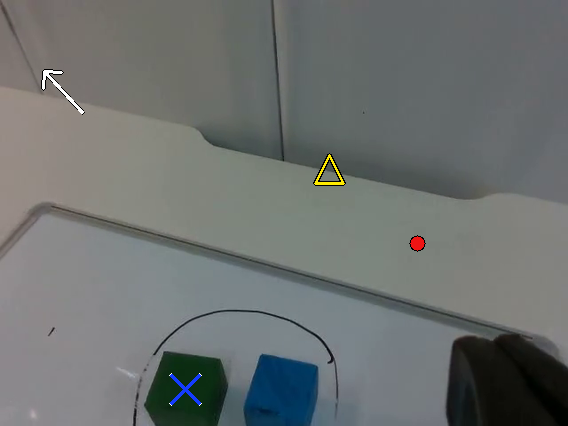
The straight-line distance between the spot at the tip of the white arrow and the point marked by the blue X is 58 centimetres.
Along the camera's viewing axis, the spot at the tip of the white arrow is 80 centimetres out.
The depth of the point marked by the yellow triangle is 75 centimetres.
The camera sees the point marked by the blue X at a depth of 44 centimetres.
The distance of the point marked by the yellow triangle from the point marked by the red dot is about 19 centimetres.
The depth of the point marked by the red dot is 60 centimetres.
